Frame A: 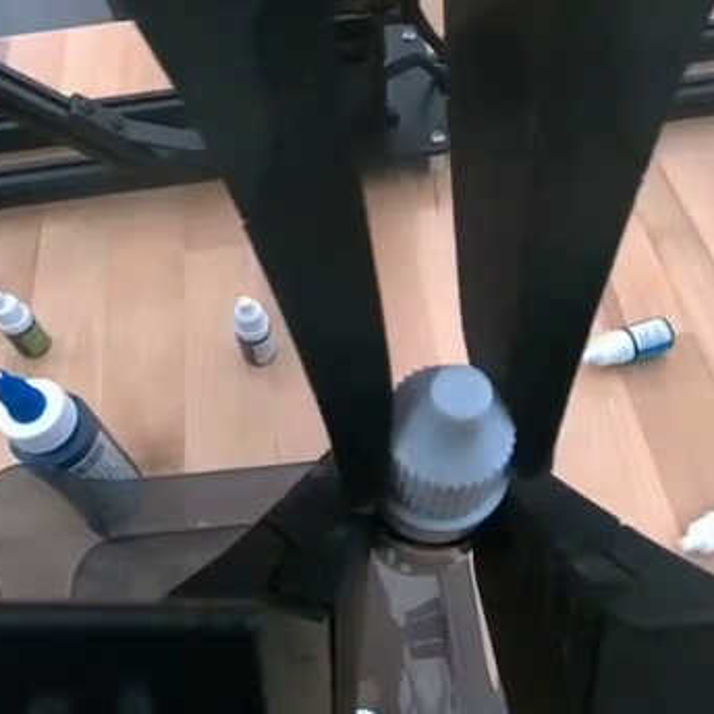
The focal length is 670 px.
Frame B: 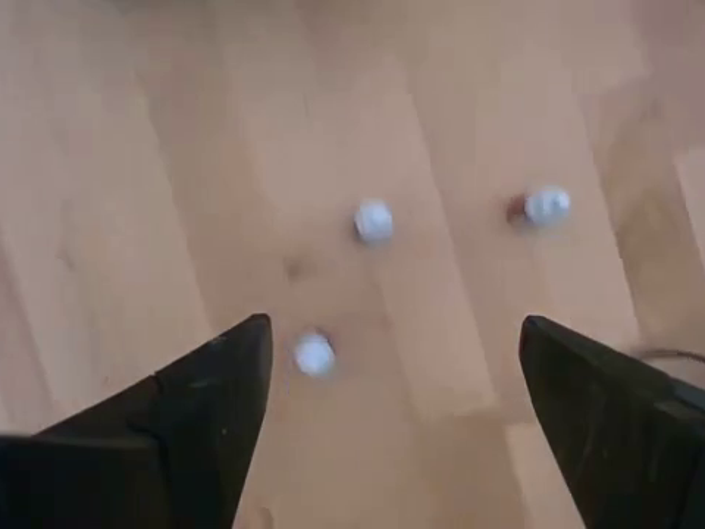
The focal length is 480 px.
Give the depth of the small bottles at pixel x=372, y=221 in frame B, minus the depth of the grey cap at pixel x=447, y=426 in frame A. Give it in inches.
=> 6.0 in
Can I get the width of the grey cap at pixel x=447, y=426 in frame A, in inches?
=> About 0.5 in
